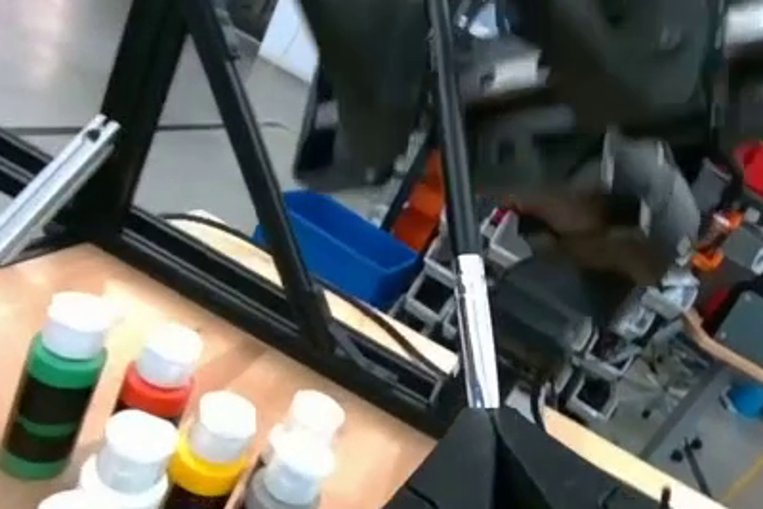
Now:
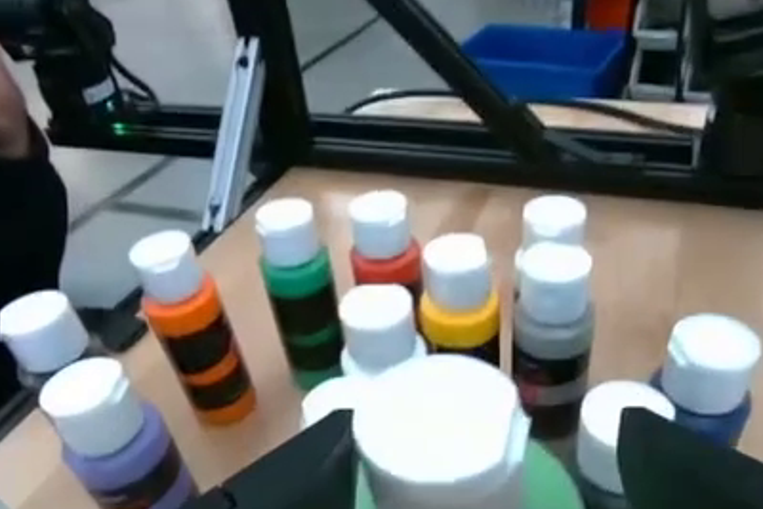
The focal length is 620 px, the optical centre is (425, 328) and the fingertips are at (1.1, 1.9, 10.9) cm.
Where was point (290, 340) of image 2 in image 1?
[19, 422]
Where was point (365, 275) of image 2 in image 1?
[131, 391]
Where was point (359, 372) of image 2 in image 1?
[100, 492]
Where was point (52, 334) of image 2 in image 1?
out of view
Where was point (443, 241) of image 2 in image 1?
[221, 396]
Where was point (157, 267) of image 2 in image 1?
out of view
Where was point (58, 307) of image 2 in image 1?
out of view
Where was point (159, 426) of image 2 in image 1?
out of view
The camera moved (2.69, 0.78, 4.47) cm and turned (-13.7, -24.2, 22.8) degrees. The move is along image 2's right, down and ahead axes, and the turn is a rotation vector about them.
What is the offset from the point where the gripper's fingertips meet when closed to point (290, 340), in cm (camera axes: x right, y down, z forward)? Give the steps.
Match in image 1: (19, 422)
Lens distortion: small
Corrected for the turn = (19, 422) rotated by (13.7, 24.2, -22.8) degrees = (355, 350)
Shift in x = 355 - 290 = 65 px
Pixels from centre = 355 - 425 = -70 px
Depth = (focal length * move right - pixels from centre * move ahead) / shift = (620 * 2.69 - (-70) * 4.47) / 65 = (1667.8 - (-312.9)) / 65 = 1980.7 / 65 = 30.5 cm
Right of the camera = (x - centre x) * depth / focal length = (290 - 425) * 30.5 / 620 = -6.6 cm
Down from the camera = (y - centre y) * depth / focal length = (340 - 328) * 30.5 / 620 = 0.6 cm
From the fingertips = (right, down, depth) - fingertips = (-6.6, 0.6, 30.5) - (1.1, 1.9, 10.9) = (-7.7, -1.3, 19.6) cm
Would the fingertips close on that exact spot? no
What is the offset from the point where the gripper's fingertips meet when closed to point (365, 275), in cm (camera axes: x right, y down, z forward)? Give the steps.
Match in image 1: (131, 391)
Lens distortion: small
Corrected for the turn = (131, 391) rotated by (13.7, 24.2, -22.8) degrees = (422, 294)
Shift in x = 422 - 365 = 57 px
Pixels from centre = 422 - 425 = -3 px
Depth = (focal length * move right - pixels from centre * move ahead) / shift = (620 * 2.69 - (-3) * 4.47) / 57 = (1667.8 - (-13.41)) / 57 = 1681.21 / 57 = 29.5 cm
Right of the camera = (x - centre x) * depth / focal length = (365 - 425) * 29.5 / 620 = -2.9 cm
Down from the camera = (y - centre y) * depth / focal length = (275 - 328) * 29.5 / 620 = -2.5 cm
From the fingertips = (right, down, depth) - fingertips = (-2.9, -2.5, 29.5) - (1.1, 1.9, 10.9) = (-4.0, -4.4, 18.6) cm
Would the fingertips close on that exact spot? no
